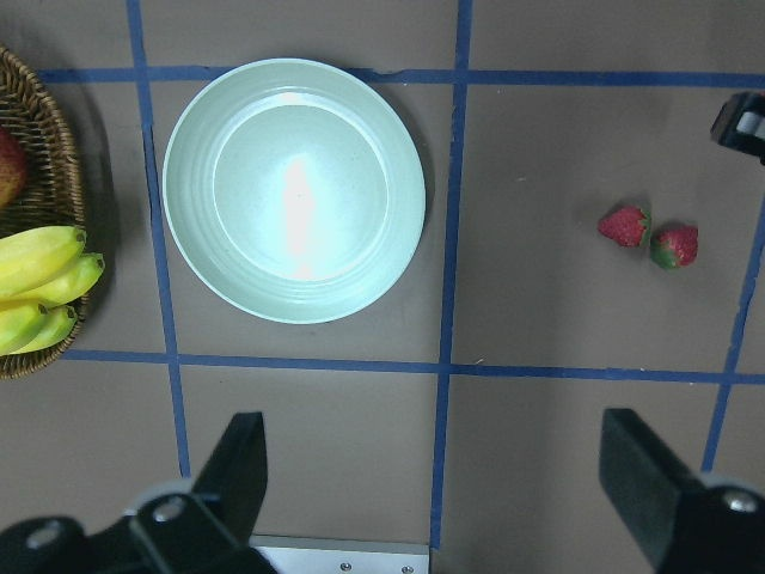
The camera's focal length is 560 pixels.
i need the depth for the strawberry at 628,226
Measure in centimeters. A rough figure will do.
~41cm
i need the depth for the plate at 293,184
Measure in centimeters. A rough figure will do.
~43cm
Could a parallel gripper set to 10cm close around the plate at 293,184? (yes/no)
no
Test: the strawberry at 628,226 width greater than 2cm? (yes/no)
yes
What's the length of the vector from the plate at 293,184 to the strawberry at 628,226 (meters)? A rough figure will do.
~0.25m
